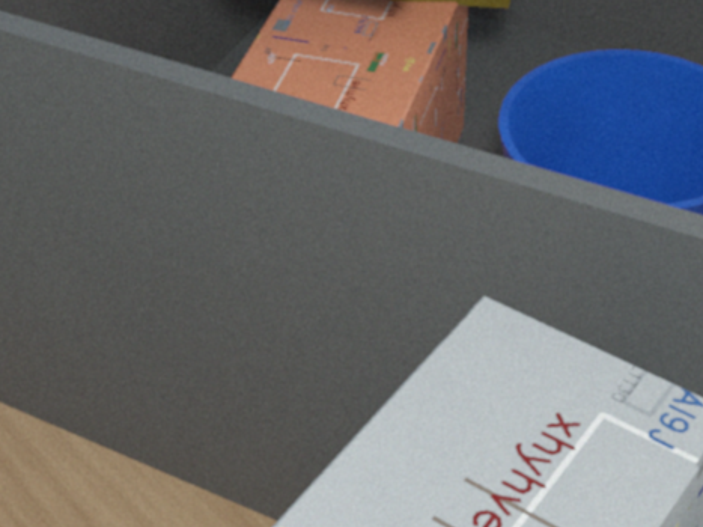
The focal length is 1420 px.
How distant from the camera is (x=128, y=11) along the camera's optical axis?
0.564m

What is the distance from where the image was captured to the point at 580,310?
1.107 ft

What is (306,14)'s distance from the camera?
0.539 meters

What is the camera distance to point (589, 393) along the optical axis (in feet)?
0.936

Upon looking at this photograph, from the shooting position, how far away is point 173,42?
0.604 metres

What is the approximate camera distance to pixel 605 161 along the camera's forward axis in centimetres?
53.7

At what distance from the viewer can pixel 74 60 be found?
0.366 meters

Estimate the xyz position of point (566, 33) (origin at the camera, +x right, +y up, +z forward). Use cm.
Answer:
(9.8, 10.5, 65.1)

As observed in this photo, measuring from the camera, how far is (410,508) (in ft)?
0.872

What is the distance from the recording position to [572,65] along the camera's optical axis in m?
0.513
